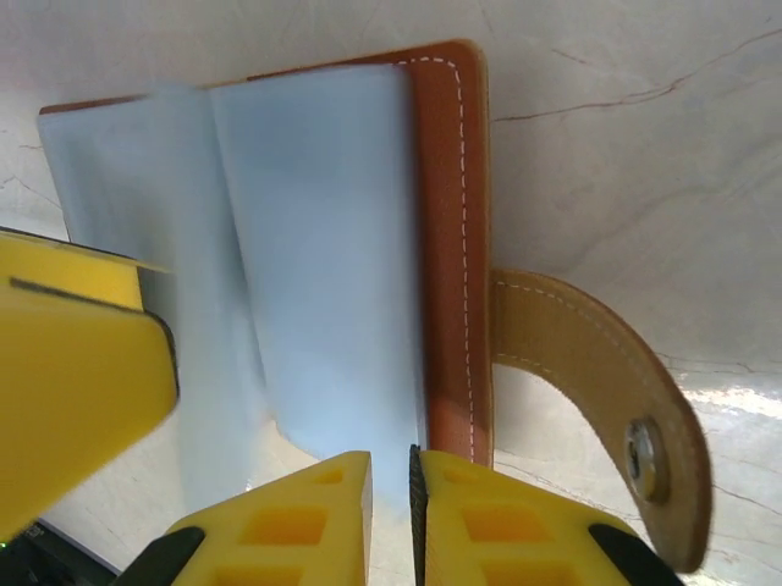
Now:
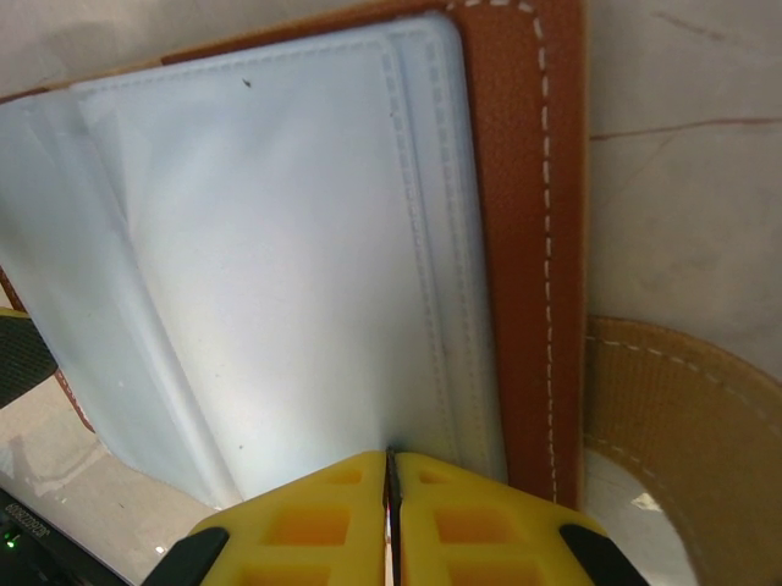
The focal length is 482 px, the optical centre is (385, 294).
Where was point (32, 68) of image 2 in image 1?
[142, 83]
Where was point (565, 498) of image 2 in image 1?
on the gripper
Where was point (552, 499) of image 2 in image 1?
on the gripper
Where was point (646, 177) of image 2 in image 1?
[554, 139]
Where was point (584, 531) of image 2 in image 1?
on the gripper
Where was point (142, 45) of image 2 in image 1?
[235, 66]
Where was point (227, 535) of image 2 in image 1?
on the gripper
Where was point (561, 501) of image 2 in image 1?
on the gripper
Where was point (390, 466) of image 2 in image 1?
on the gripper
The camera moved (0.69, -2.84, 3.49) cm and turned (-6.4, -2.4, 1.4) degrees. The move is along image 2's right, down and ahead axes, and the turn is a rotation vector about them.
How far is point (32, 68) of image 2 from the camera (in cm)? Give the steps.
Match in image 1: (142, 83)
Lens distortion: small
Without the rotation = (142, 83) rotated by (6.4, 2.4, -1.4) degrees = (148, 27)
Disparity in x = 148 - 32 = 116 px
Pixels from centre = 148 - 385 = -237 px
Depth = (focal length * move right - pixels from centre * move ahead) / disparity = (482 * 0.69 - (-237) * 3.49) / 116 = (332.58 - (-827.13)) / 116 = 1159.71 / 116 = 10.0 cm
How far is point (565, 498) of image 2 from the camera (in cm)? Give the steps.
Match in image 1: it moves with the camera, so can't triangulate
Estimated depth ~ 7.8 cm
